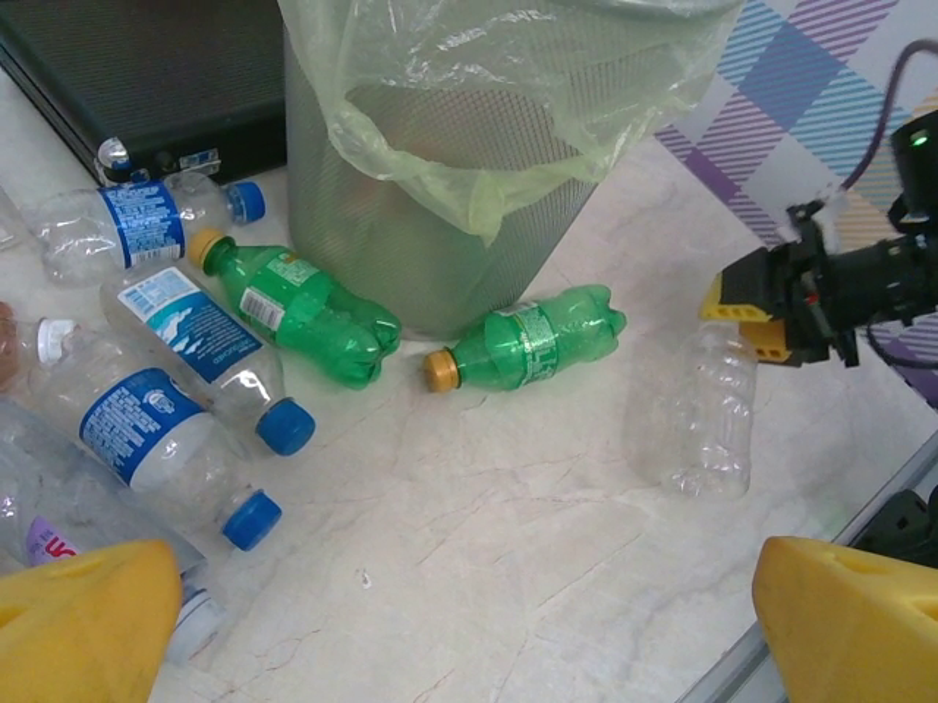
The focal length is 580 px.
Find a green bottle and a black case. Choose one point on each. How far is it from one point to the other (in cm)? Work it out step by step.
Green bottle: at (522, 343), depth ≈ 41.5 cm
Black case: at (178, 79), depth ≈ 45.2 cm
Difference in the image plane ≈ 34.1 cm
Depth difference = 45.2 − 41.5 = 3.7 cm
Total distance = √(difference in the image plane² + depth difference²) = √(34.1² + 3.7²) = 34.3 cm
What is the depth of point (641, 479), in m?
0.443
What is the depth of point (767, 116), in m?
0.707
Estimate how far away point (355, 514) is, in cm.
36.8
